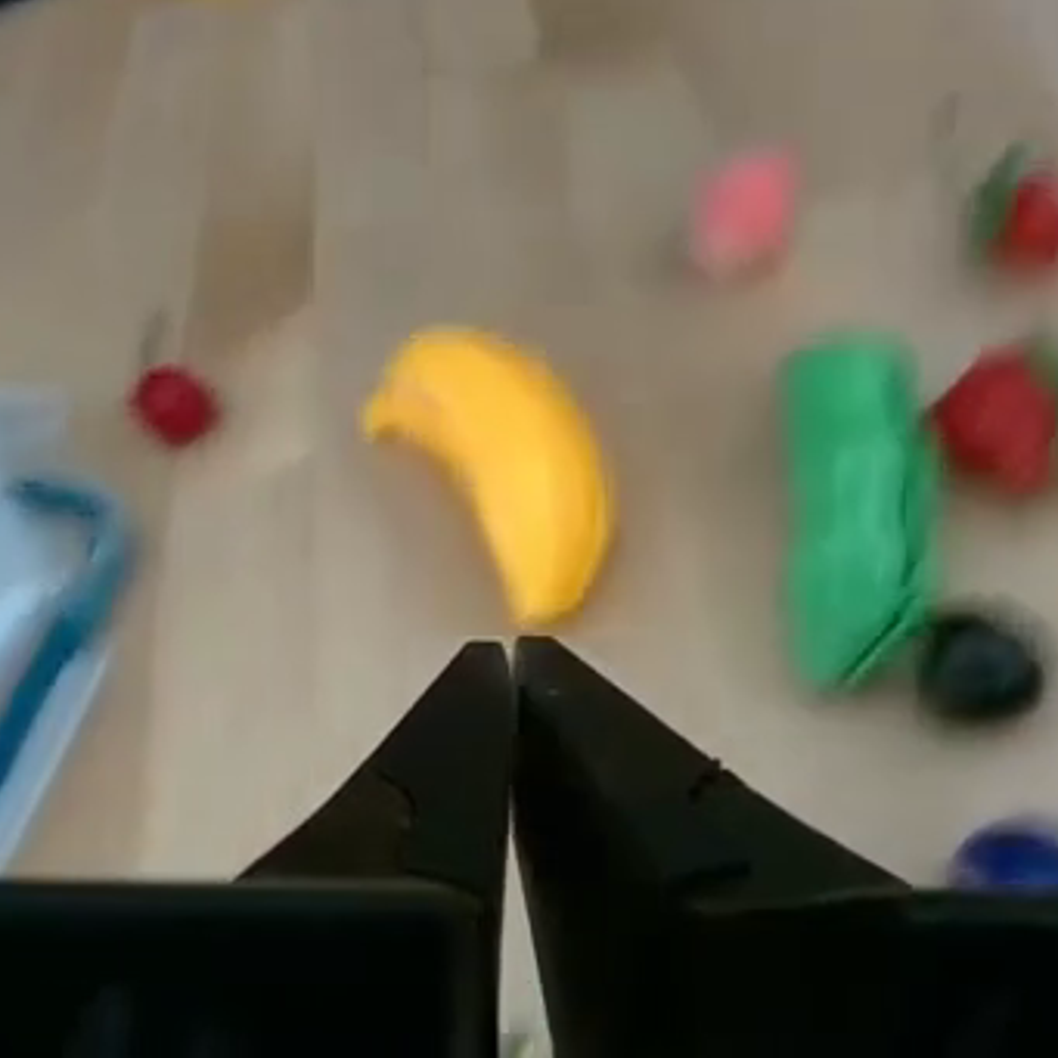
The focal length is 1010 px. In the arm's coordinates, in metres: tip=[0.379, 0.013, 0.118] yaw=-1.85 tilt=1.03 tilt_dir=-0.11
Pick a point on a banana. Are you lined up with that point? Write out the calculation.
Banana: pixel (466, 401)
Spot straight below the gripper: (635, 958)
Offset right in the picture ≈ -0.022 m
Offset up in the picture ≈ 0.128 m
Picture right, in the arm's axes = (cos(yaw), sin(yaw)) = (cos(-1.85), sin(-1.85)) = (-0.276, -0.961)
Picture up, in the arm's axes = (-sin(yaw), cos(yaw)) = (0.961, -0.276)
Move = offset right × picture right + offset up × picture up = -0.022 × (-0.276, -0.961) + 0.128 × (0.961, -0.276) = (0.129, -0.014) m
Goal = tip + move = (0.379, 0.013) + (0.129, -0.014) = (0.508, -0.001) m
Distance to move = √(0.129² + (-0.014)²) = 0.130 m
Lined up (within 0.02 m)? 0.130 ≥ 0.02, so no
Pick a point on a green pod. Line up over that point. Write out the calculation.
Green pod: pixel (860, 575)
Spot straight below the gripper: (635, 958)
Offset right in the picture ≈ 0.059 m
Offset up in the picture ≈ 0.066 m
Picture right, in the arm's axes = (cos(yaw), sin(yaw)) = (cos(-1.85), sin(-1.85)) = (-0.276, -0.961)
Picture up, in the arm's axes = (-sin(yaw), cos(yaw)) = (0.961, -0.276)
Move = offset right × picture right + offset up × picture up = 0.059 × (-0.276, -0.961) + 0.066 × (0.961, -0.276) = (0.047, -0.075) m
Goal = tip + move = (0.379, 0.013) + (0.047, -0.075) = (0.426, -0.062) m
Distance to move = √(0.047² + (-0.075)²) = 0.089 m
Lined up before the move (within 0.02 m)? 0.089 ≥ 0.02, so no
